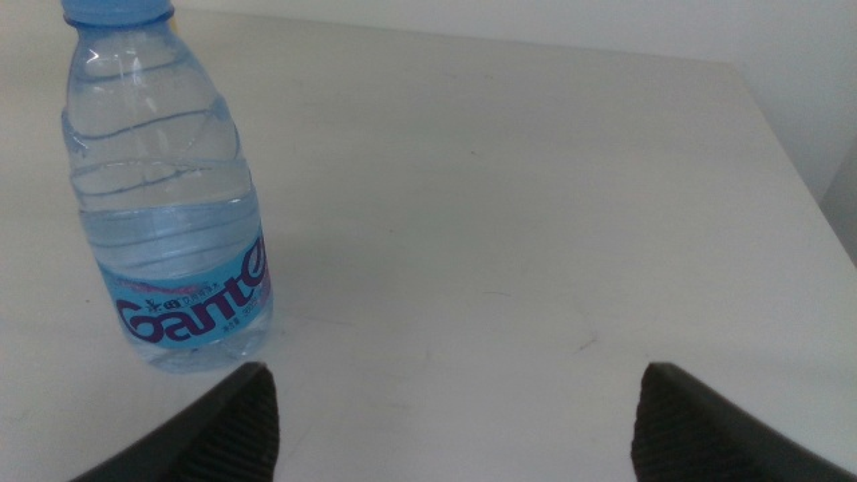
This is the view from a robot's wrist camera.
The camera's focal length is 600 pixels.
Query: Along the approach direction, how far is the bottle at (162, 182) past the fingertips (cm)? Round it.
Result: about 10 cm
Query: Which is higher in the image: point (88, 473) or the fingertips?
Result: the fingertips
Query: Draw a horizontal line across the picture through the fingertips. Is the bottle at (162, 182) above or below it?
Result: above
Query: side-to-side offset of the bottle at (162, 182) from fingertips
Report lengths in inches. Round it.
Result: left: 4 in
